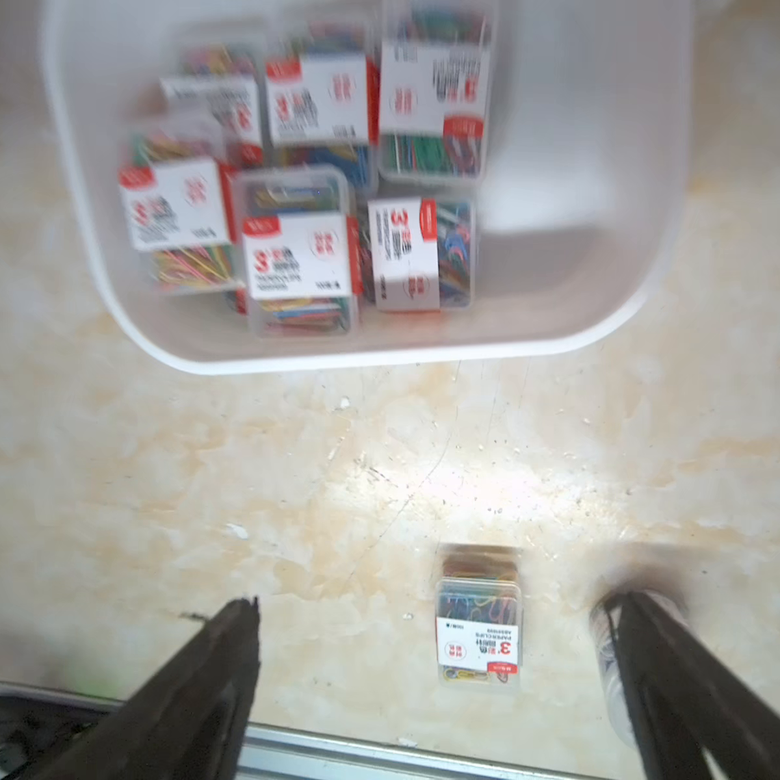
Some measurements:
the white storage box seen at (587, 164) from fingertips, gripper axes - right by 7.3 cm, up by 8.2 cm, forward by 17.5 cm
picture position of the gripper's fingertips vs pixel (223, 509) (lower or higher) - lower
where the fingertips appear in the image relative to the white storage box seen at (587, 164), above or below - below
